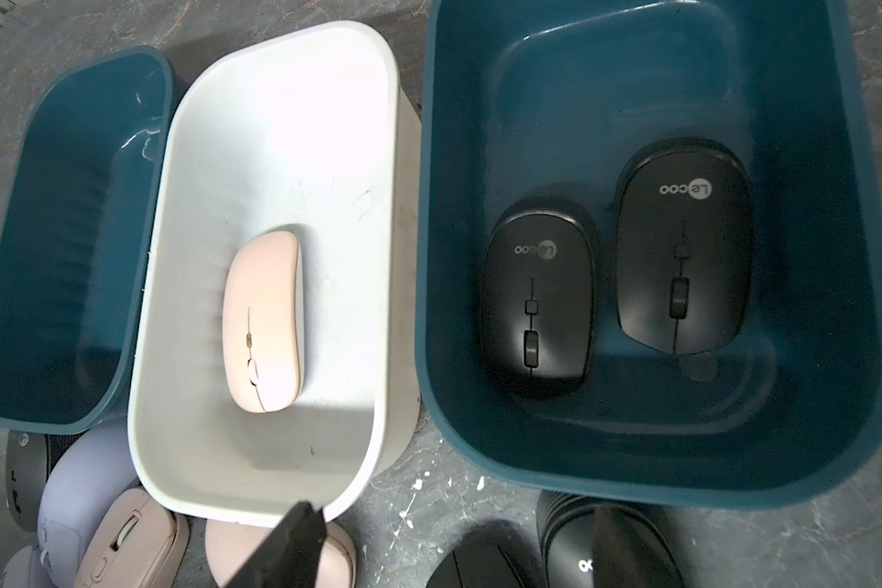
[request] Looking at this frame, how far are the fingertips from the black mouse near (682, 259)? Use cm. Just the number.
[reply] 14.6
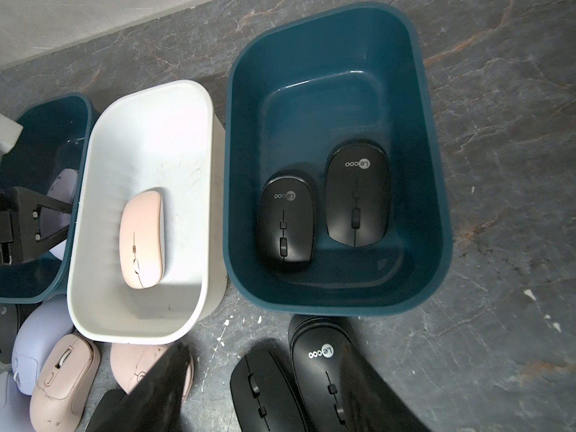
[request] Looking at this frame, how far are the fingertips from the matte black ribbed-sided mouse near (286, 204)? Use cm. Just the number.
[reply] 14.8
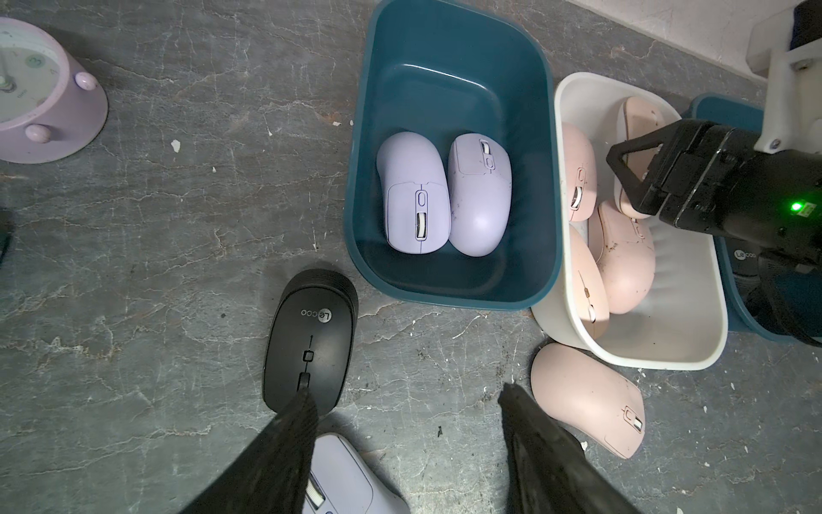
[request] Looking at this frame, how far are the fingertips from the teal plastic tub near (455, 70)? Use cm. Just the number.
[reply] 31.1
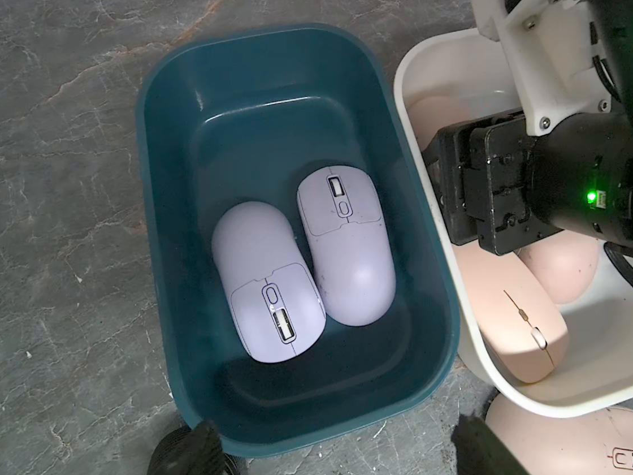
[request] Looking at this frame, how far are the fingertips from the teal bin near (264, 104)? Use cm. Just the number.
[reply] 27.4
